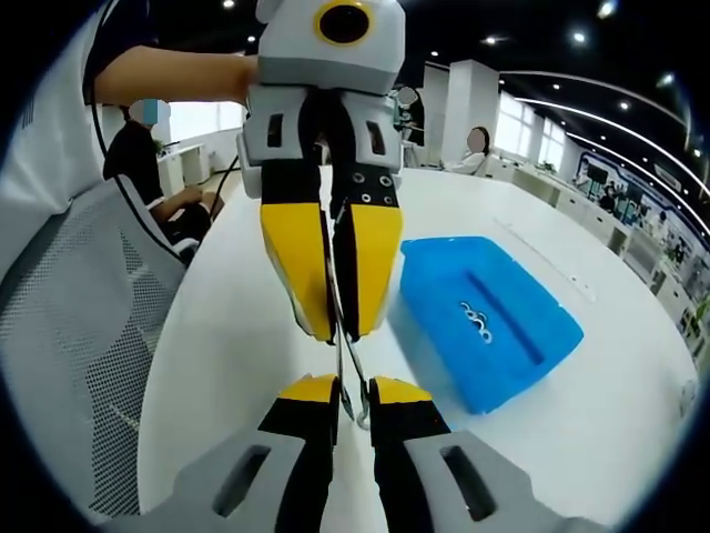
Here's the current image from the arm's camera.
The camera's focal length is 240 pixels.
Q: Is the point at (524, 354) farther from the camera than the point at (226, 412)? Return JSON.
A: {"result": true}
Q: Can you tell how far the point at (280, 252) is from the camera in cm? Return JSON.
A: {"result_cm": 7.3}
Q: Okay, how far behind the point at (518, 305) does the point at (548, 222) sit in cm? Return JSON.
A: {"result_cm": 32.0}
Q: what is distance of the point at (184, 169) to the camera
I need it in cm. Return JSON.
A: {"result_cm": 283.1}
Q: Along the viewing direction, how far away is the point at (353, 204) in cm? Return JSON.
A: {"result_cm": 8.5}
